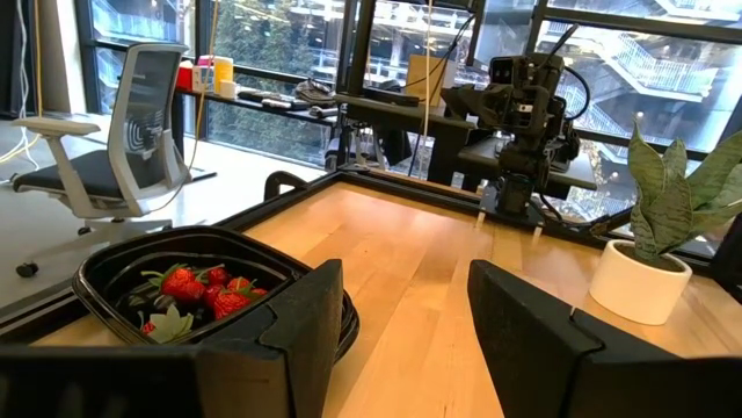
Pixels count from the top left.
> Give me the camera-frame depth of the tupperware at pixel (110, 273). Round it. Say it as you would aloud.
thirty-three centimetres
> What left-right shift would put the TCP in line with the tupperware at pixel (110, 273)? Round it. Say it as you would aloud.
twenty-five centimetres left
